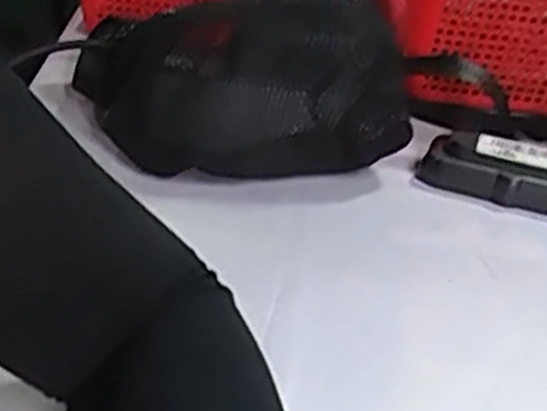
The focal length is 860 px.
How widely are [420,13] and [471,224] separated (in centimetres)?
17.5

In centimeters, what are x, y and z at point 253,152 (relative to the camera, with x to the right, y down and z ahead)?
(-1.2, -3.2, 52.1)

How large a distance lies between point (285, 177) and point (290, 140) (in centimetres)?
2.3

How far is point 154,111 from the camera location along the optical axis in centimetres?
52.5

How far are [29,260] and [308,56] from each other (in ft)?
0.88

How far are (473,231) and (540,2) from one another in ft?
0.59

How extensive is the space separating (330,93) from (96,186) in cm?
25.3

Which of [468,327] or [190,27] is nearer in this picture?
[468,327]

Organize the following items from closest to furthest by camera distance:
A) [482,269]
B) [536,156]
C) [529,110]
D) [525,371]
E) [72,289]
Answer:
[72,289] < [525,371] < [482,269] < [536,156] < [529,110]

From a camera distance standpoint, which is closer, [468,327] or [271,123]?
[468,327]

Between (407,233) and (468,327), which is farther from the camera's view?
(407,233)

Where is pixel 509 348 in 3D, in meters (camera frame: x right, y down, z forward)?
(0.114, 0.070, 0.430)

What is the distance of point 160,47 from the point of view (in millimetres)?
526

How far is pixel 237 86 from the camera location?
0.52 m

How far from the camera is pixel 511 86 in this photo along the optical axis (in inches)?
25.23

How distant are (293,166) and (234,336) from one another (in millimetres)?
226

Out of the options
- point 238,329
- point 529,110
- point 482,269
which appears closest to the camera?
point 238,329

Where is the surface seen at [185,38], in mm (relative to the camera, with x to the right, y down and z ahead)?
(-54, -102, 523)

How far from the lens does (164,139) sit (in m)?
0.53

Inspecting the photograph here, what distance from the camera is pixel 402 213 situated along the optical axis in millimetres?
525

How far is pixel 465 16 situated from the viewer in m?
0.61

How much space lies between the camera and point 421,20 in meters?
0.62

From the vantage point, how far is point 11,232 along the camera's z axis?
11.01 inches
